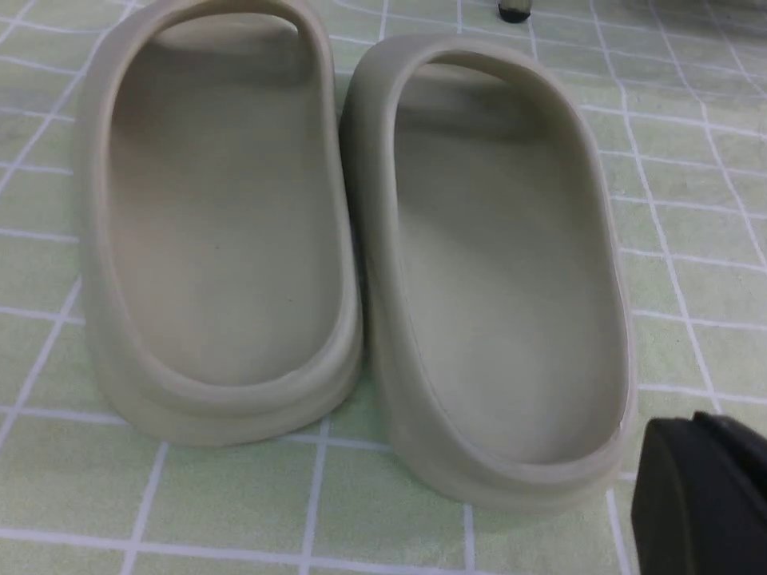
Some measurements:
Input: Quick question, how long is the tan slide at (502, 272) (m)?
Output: I'd guess 0.17 m.
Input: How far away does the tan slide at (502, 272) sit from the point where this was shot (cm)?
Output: It's about 28 cm away.
